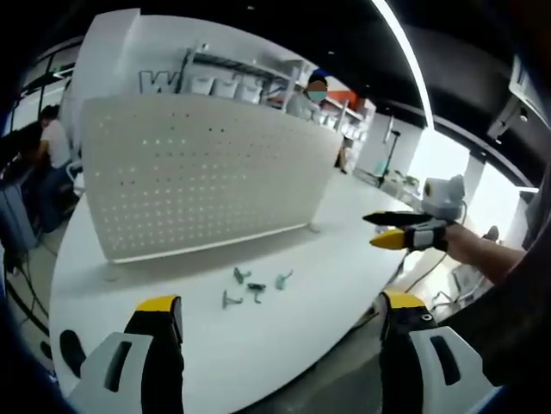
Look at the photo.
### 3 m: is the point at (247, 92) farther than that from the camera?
no

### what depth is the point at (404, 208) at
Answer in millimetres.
Somewhere near 1475 mm.

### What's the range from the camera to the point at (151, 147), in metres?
Approximately 0.264 m.

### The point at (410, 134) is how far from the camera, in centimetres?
Depth: 405.3 cm.

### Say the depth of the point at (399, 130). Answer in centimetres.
I'd estimate 426.1 cm.

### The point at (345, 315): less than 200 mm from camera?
no

